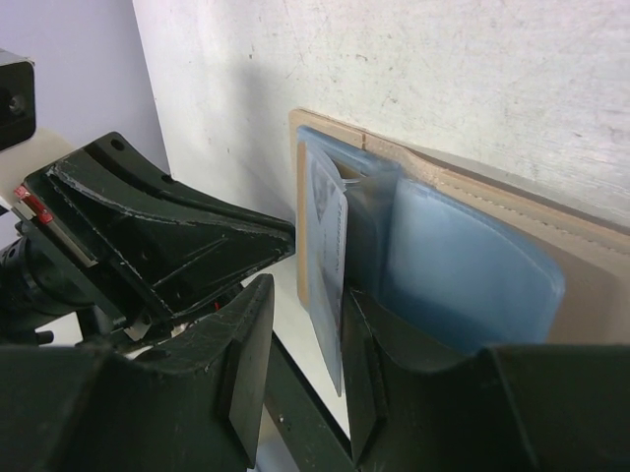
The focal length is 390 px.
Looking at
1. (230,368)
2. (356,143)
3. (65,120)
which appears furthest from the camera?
(65,120)

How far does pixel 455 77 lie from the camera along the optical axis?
0.102 m

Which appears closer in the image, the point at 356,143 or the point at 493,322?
the point at 493,322

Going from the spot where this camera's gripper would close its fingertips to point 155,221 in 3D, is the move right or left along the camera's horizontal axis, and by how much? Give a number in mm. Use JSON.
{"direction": "left", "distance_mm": 80}

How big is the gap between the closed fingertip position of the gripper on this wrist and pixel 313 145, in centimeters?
5.8

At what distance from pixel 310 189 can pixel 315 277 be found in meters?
0.038

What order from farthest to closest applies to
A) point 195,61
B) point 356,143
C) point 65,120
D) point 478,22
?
point 65,120
point 195,61
point 356,143
point 478,22

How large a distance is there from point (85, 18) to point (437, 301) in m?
0.638

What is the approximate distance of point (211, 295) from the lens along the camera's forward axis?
216 millimetres

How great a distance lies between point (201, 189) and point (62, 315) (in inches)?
8.82

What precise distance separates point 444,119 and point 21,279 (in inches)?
9.51

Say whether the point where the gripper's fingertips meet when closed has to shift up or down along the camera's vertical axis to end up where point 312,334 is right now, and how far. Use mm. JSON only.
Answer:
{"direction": "down", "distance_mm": 46}

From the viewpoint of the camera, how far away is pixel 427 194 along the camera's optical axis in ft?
0.380

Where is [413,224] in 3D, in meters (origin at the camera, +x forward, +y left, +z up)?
(0.122, -0.032, 0.003)

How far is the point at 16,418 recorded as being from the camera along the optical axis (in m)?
0.030

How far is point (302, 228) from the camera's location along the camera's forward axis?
192 mm

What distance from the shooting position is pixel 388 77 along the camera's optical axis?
0.406 feet

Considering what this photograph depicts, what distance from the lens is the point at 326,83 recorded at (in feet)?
0.514

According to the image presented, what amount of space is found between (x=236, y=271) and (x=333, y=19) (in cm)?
13.5

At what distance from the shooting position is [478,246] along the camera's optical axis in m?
0.102

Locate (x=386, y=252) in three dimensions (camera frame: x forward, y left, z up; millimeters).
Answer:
(136, -26, -6)

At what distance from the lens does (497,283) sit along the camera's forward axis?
99 millimetres

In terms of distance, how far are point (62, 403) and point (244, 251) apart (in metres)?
0.180

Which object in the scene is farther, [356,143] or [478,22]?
[356,143]

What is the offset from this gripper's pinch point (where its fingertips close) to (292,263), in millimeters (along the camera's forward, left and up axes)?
(95, 10, 1)

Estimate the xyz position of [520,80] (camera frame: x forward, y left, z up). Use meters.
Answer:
(0.087, -0.047, 0.035)

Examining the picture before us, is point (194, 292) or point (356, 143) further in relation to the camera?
point (194, 292)
